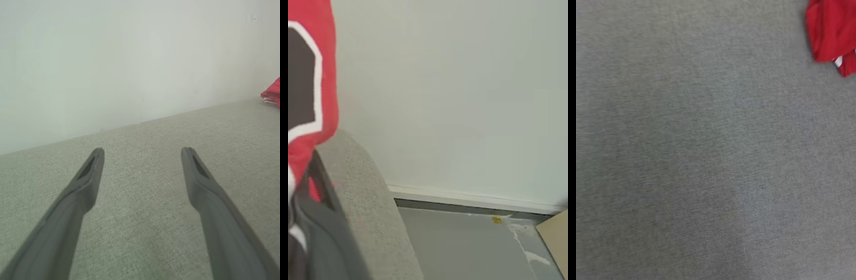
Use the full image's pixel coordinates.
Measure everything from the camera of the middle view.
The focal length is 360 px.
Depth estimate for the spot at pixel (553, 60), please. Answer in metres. around 0.546 m
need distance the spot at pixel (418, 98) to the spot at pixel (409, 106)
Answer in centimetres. around 1.8 cm
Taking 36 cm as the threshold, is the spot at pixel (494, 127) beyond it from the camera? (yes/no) yes
